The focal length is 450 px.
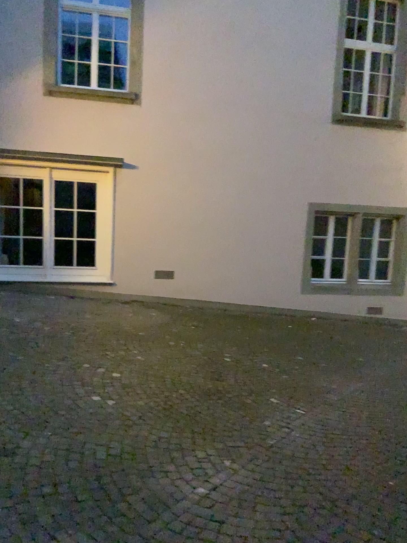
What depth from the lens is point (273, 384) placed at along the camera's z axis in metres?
4.47

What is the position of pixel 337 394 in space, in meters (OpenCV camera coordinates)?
(1.29, 1.24, 4.32)

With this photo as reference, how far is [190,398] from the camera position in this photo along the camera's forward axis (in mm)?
3824

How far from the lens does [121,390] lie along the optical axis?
12.3 ft

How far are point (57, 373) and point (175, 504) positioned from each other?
189 centimetres

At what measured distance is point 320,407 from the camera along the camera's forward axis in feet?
13.0

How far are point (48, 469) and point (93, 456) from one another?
279 mm

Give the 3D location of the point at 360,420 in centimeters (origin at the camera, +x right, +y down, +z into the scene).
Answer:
(130, 127, 372)

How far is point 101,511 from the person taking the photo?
229 cm

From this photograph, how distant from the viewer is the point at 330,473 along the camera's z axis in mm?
2824

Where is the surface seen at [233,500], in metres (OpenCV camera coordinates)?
(0.17, 1.30, 2.49)

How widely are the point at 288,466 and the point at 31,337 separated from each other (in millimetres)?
2988

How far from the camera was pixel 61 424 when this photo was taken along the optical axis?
3.07 meters

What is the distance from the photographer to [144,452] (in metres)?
2.88

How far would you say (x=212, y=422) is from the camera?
345cm
